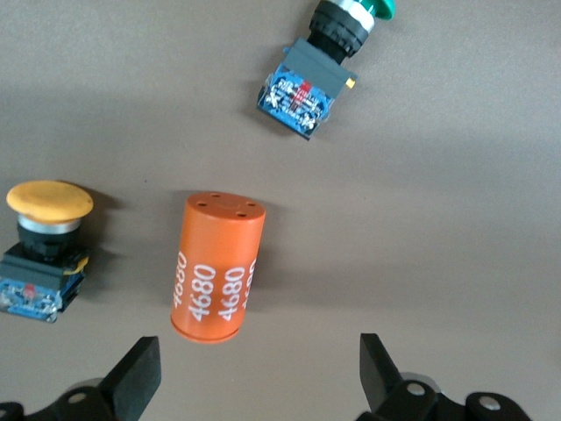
Along whichever side is longest, how long is the orange cylinder?
[a] 9 cm
[b] 1 cm
[c] 5 cm
[d] 2 cm
=> a
Give me the range from the camera to the orange cylinder.
[a] 9 cm
[b] 18 cm
=> b
Quick one: is the orange cylinder under 10 cm wide?
[a] No
[b] Yes
=> b
Give me the range from the camera to the yellow-capped button at pixel (44,201).
[a] 31 cm
[b] 18 cm
=> b
